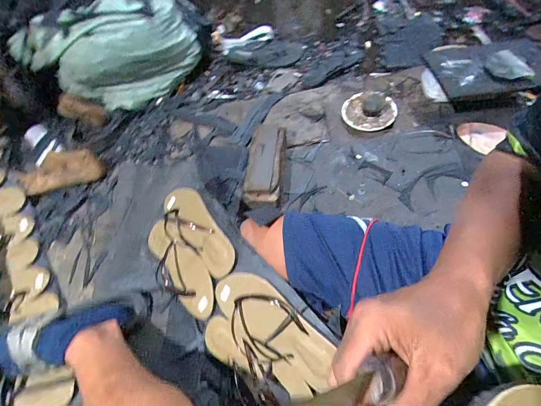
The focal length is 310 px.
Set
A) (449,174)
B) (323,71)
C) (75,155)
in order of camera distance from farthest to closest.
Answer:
(323,71), (75,155), (449,174)

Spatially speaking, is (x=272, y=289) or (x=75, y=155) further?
(x=75, y=155)

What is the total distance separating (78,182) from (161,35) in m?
0.45

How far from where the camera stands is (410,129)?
0.77 meters

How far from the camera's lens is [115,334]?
20.69 inches

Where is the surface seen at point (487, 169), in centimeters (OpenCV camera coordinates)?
(23.5, -3.6, 33.2)

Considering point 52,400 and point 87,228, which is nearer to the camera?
point 52,400

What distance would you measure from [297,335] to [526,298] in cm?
29.8

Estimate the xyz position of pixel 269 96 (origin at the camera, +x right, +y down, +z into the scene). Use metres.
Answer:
(-0.004, -0.333, 0.954)

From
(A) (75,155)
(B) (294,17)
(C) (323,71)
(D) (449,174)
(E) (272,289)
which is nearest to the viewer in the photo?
(E) (272,289)

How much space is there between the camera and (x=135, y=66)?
2.841ft

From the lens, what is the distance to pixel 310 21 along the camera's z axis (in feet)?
4.07

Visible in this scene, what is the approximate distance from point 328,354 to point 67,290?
0.58 metres

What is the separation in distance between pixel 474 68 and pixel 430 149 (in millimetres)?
213

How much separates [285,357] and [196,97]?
782 mm

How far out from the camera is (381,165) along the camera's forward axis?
739mm

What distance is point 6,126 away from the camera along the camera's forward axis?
2.865 feet

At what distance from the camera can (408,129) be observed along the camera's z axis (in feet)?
2.54

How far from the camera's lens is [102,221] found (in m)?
0.76

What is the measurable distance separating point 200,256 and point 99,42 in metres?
0.63

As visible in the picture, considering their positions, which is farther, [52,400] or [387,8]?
[387,8]

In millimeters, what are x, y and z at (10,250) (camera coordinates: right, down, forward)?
(-588, 109, 693)

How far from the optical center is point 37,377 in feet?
1.84
